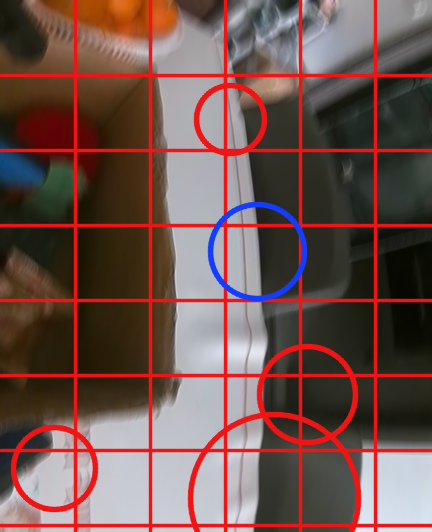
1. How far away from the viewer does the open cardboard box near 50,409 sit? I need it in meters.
0.134
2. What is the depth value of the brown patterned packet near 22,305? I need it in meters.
0.216
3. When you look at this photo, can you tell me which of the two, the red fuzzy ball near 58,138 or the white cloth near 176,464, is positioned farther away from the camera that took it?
white cloth
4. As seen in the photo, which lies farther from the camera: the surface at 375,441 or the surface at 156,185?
surface at 375,441
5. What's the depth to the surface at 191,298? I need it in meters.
0.397
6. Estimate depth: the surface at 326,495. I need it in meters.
0.399
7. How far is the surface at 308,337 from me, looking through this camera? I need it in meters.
1.810
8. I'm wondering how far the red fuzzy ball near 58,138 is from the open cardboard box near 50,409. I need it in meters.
0.192
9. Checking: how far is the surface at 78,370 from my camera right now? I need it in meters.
0.255
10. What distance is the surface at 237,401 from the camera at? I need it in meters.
0.409
